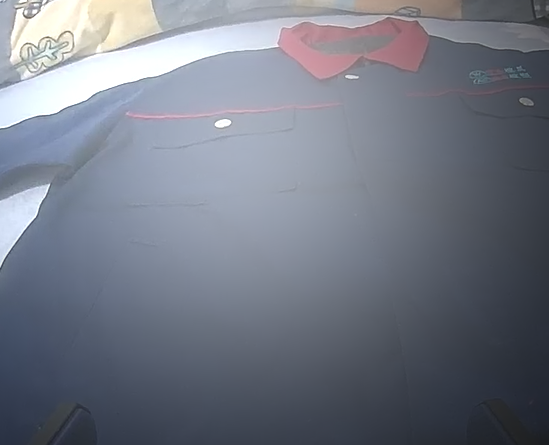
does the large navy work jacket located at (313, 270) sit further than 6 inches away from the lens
Yes.
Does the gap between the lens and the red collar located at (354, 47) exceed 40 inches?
No.
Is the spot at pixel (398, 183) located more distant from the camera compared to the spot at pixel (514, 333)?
Yes.
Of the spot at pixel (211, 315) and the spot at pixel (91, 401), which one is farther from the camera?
The spot at pixel (211, 315).
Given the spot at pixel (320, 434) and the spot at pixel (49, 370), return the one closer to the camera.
The spot at pixel (320, 434).
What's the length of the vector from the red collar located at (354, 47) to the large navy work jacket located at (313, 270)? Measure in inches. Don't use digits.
Fourteen inches.
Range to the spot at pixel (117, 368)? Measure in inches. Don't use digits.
Nine inches.
